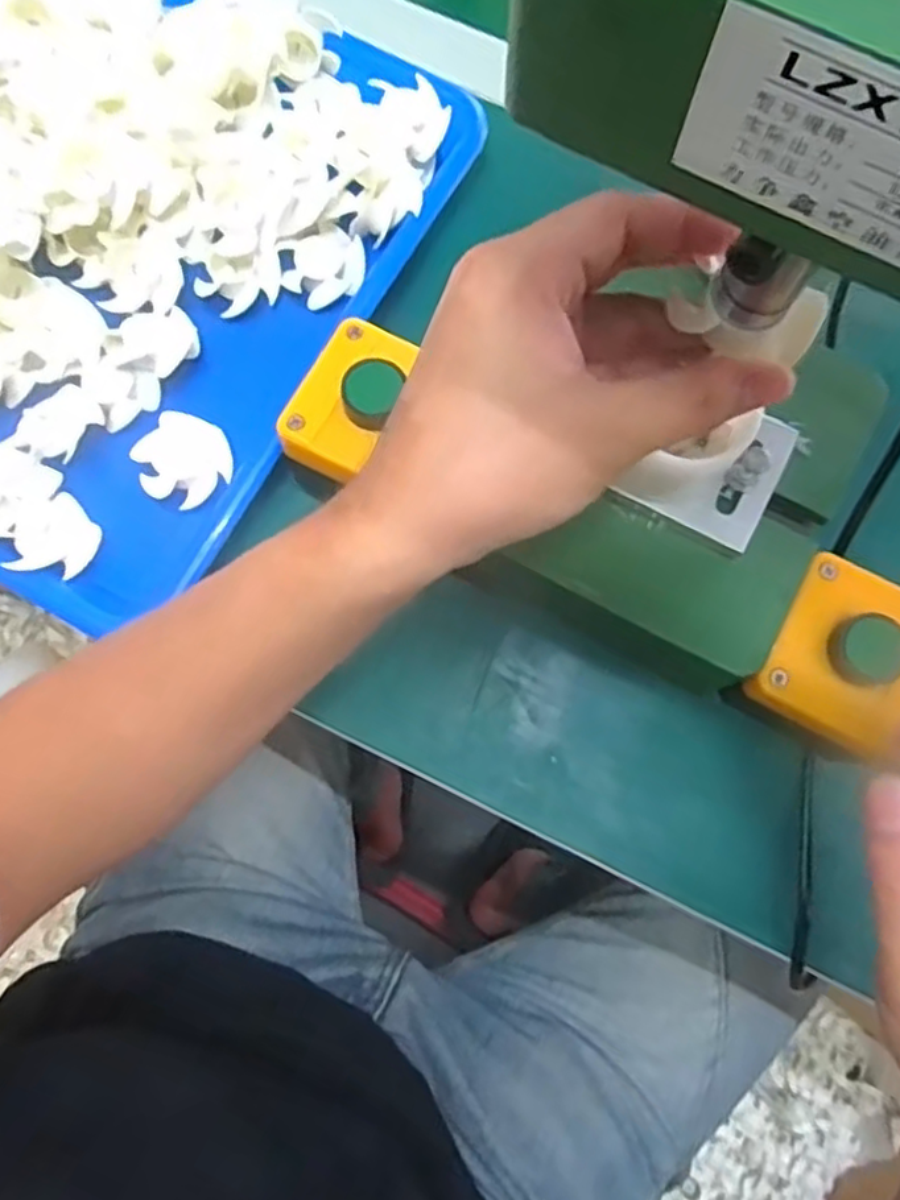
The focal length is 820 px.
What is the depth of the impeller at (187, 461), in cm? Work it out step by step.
Endpoints: (129, 458), (233, 459)
Actual size ~ 5.0 cm
Size in the image = sqrt((233 - 129)**2 + (459 - 458)**2) = 104 px
Depth = focal length * actual size / size in the image = 820 * 5.0 / 104 = 39.4 cm
